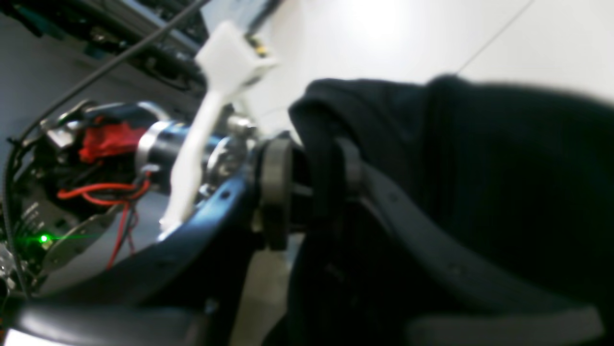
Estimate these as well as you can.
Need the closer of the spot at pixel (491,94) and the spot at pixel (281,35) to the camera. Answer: the spot at pixel (491,94)
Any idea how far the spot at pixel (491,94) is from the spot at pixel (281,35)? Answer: 337mm
